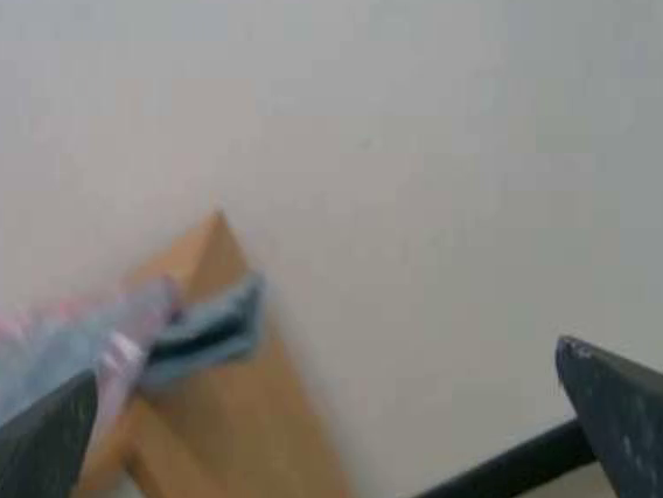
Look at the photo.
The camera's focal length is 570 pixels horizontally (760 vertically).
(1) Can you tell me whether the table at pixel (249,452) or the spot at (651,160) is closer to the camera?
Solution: the table at pixel (249,452)
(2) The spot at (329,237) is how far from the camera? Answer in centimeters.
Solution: 67.3 centimeters
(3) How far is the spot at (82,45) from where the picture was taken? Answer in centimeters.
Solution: 61.4 centimeters
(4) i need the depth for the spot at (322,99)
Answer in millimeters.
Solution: 634 millimeters
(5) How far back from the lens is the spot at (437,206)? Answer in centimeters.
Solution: 66.6 centimeters
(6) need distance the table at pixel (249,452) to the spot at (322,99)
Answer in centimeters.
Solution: 30.3 centimeters
